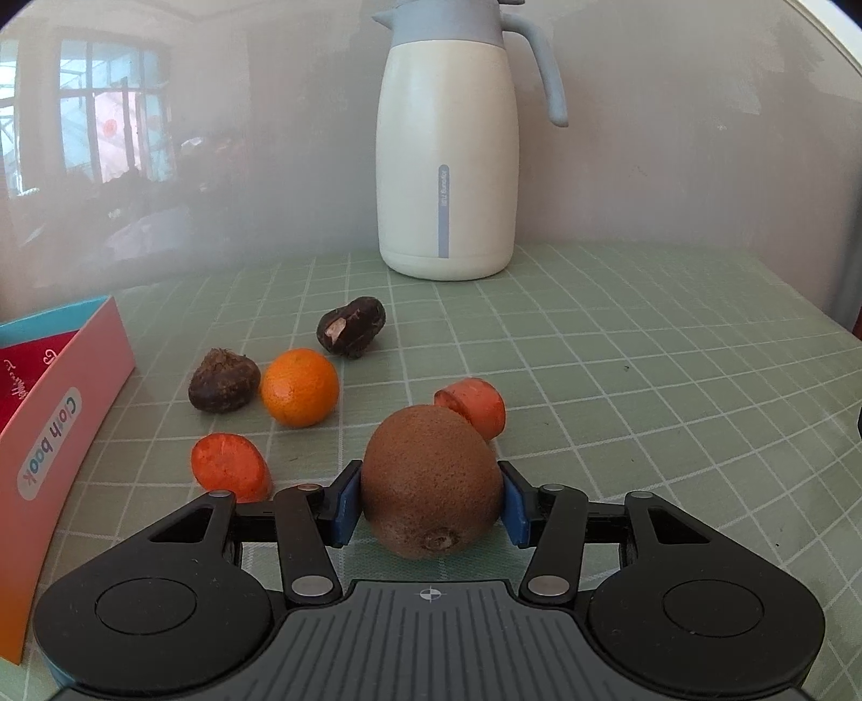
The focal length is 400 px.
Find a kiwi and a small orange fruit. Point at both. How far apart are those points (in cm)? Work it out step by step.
Kiwi: pixel (432, 480), depth ≈ 10.8 cm
Small orange fruit: pixel (300, 383), depth ≈ 17.4 cm
Offset across the image ≈ 6.3 cm
Depth offset = 17.4 - 10.8 = 6.6 cm
Distance = √(offset across the image² + depth offset²) = √(6.3² + 6.6²) = 9.1 cm
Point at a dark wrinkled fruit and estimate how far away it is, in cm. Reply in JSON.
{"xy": [226, 380], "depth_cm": 18.7}
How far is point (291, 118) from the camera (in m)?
0.333
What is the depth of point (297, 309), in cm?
29.2
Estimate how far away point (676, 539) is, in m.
0.075
